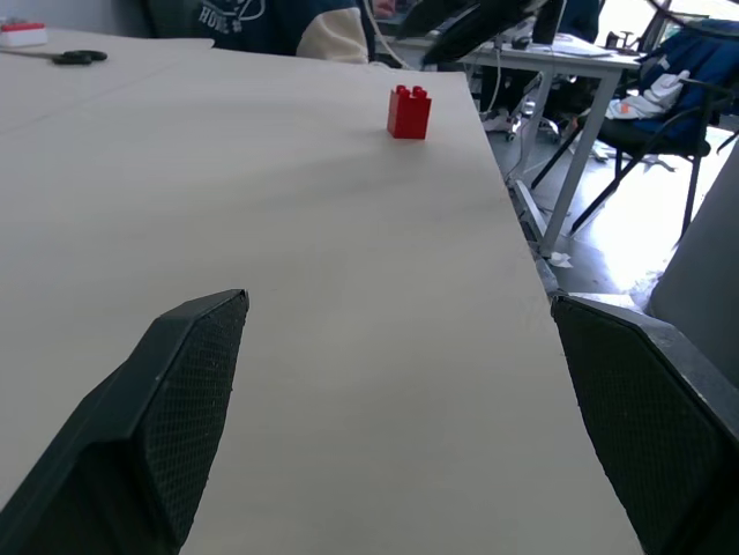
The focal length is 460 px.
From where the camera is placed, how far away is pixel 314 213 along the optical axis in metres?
0.293

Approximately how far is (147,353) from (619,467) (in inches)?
3.07

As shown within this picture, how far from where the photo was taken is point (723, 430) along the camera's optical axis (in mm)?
57

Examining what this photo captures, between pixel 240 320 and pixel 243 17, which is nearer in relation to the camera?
pixel 240 320

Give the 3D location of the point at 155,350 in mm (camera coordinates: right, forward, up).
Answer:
(-32, 68, -11)

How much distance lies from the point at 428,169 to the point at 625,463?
32.2 cm

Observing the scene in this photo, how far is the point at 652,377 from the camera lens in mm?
68

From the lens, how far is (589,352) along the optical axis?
86 millimetres

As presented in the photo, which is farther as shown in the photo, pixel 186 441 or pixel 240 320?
pixel 240 320

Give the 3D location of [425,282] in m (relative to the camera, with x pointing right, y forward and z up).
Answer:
(0.029, 0.238, -0.002)

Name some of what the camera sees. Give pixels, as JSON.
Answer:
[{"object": "blue office chair", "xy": [693, 82]}]

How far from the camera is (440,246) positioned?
0.888 ft

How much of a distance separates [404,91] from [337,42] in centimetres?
52.8

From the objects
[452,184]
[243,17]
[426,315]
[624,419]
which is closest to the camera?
[624,419]

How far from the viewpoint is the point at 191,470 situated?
69 millimetres

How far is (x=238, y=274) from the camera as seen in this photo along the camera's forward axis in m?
0.231

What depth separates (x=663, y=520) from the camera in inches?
2.56

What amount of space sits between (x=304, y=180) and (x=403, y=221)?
88 mm
